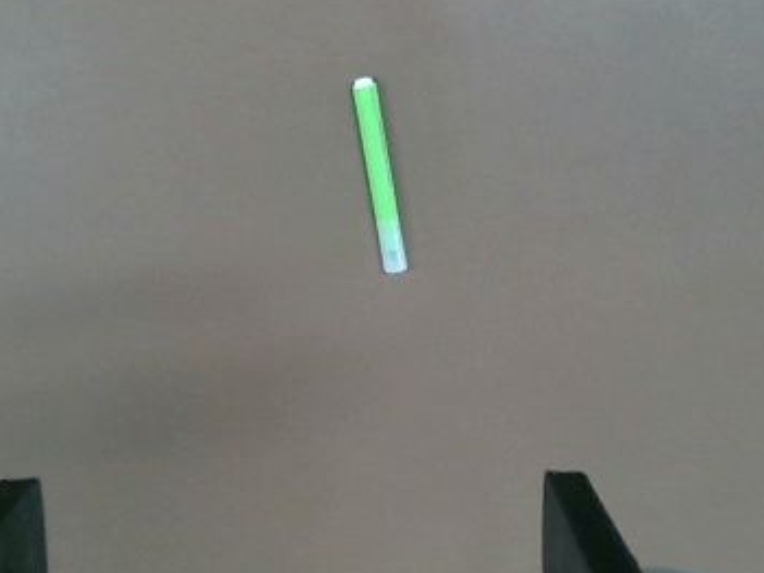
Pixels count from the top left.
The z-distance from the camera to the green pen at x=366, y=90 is 0.562 metres.
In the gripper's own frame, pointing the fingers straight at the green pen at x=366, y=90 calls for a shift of 0.020 metres to the right and 0.080 metres up.
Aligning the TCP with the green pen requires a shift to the right.
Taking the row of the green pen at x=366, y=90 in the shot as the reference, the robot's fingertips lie below it.
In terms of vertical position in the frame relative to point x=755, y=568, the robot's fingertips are further up.
